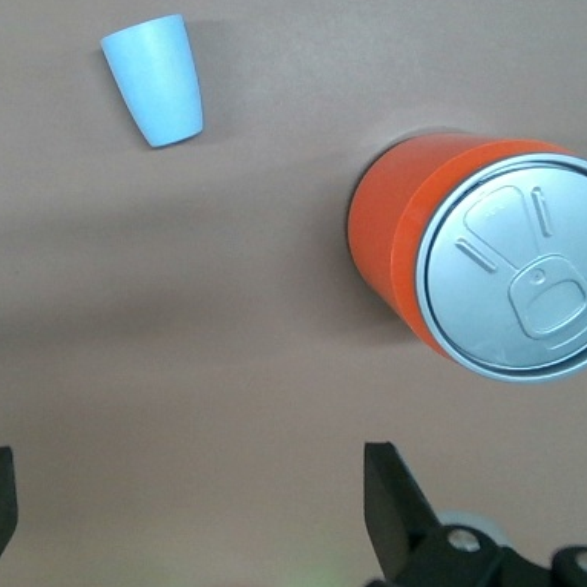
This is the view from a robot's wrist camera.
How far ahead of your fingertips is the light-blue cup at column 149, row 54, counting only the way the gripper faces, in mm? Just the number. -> 376
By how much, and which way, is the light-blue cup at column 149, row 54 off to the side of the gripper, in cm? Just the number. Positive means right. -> -5.5
